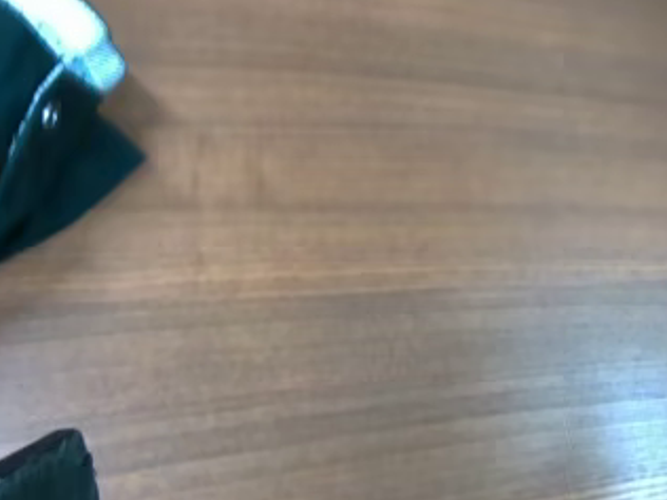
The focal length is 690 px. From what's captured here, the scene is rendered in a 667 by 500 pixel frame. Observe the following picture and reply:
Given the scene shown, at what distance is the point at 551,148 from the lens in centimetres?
47.8

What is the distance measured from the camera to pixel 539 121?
1.590 ft

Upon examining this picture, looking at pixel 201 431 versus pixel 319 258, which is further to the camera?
pixel 319 258

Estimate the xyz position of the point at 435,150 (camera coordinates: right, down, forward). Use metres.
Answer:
(0.068, -0.066, 0.448)

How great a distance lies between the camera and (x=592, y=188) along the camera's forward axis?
0.47 metres

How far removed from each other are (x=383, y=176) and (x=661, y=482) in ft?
0.83

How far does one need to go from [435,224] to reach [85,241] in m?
0.20

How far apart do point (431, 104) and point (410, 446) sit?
22.7cm

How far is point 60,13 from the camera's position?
1.065 feet

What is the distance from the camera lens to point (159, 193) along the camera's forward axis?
0.39 metres

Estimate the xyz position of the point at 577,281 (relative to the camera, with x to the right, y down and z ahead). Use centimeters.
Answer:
(16.2, 2.1, 43.8)

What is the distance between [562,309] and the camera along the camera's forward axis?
427 millimetres

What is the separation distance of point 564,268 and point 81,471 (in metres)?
0.39

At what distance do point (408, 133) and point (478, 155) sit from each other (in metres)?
0.05

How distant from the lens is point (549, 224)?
0.45m

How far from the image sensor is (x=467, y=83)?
0.48 meters

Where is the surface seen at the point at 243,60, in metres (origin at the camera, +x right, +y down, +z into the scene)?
(-0.055, -0.119, 0.436)

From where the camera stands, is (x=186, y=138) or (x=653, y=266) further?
(x=653, y=266)

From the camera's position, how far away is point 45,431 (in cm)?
32.9

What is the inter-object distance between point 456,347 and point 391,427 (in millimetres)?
62

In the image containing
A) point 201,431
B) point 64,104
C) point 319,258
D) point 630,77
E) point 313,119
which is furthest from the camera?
point 630,77

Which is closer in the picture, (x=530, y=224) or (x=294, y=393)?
(x=294, y=393)

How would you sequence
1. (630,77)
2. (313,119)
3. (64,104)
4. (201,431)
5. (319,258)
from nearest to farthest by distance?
(64,104), (201,431), (319,258), (313,119), (630,77)
